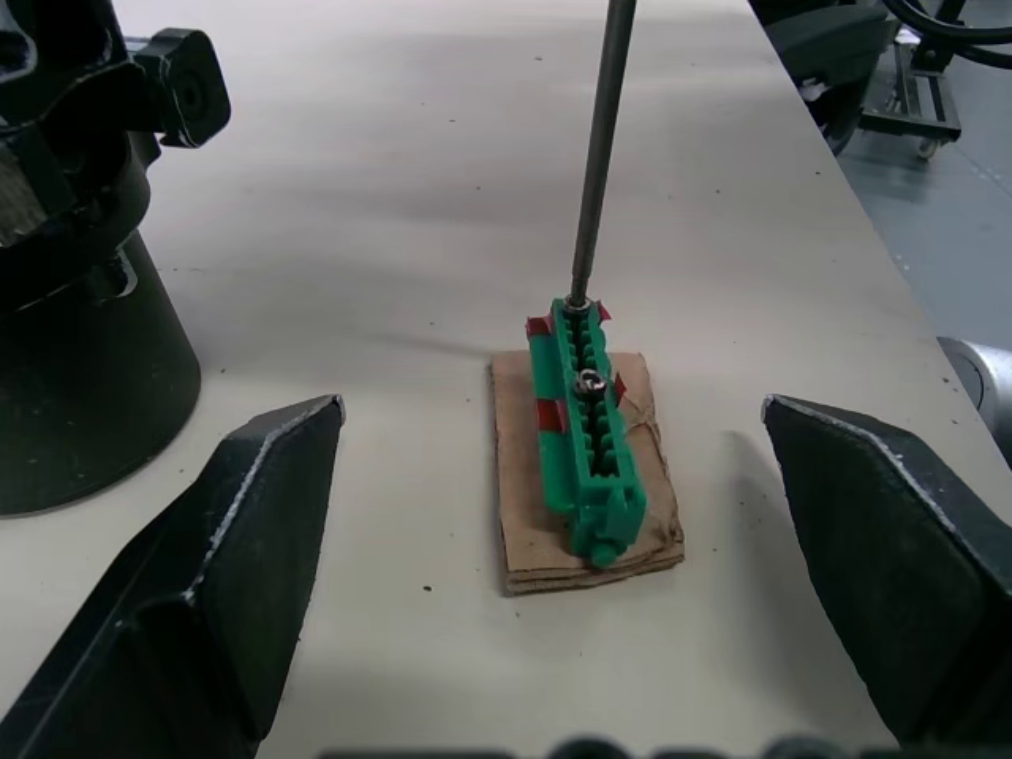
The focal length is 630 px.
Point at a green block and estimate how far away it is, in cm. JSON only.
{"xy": [592, 483], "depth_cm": 8.7}
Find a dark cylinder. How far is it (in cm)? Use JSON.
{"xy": [100, 370], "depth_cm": 9.4}
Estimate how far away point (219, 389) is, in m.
0.122
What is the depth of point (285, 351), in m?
0.129
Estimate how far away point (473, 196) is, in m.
0.173
